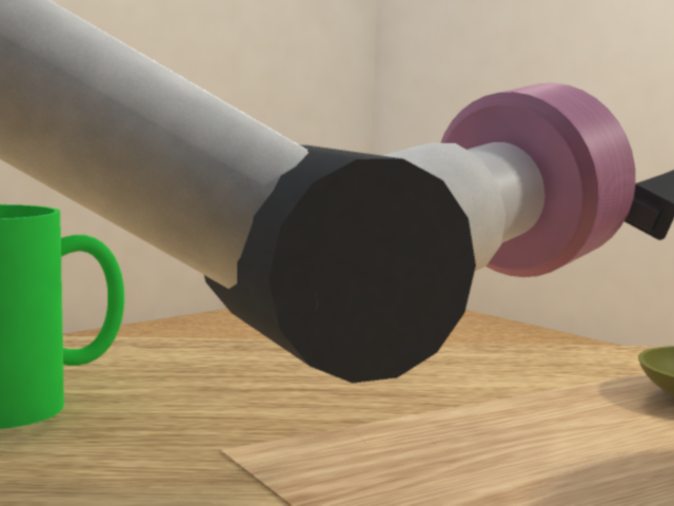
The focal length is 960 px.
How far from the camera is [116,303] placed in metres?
0.570

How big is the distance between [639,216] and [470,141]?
0.081m

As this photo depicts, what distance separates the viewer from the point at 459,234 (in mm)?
301

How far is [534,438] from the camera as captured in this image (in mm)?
524

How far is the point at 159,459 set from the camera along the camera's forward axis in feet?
1.589

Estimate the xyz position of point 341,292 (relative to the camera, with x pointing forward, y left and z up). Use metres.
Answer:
(0.287, -0.001, -0.012)

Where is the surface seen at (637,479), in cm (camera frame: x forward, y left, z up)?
(46.9, -14.8, -11.1)

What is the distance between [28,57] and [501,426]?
349mm

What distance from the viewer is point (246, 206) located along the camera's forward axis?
11.68 inches

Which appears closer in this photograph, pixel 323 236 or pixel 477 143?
pixel 323 236

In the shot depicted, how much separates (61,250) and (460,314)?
31.6 cm

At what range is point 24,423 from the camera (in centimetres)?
52.8

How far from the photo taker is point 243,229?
0.297 m

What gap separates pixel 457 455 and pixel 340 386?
5.33 inches

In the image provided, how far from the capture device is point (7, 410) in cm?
52.2

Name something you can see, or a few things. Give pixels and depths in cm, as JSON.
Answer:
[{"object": "mug", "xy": [3, 313], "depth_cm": 51.3}]

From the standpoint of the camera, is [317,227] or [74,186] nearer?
[317,227]

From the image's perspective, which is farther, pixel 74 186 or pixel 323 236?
pixel 74 186
